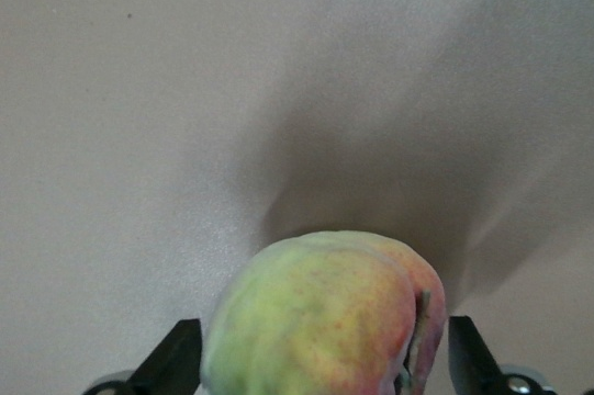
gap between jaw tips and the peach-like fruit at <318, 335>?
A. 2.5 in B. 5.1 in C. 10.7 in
A
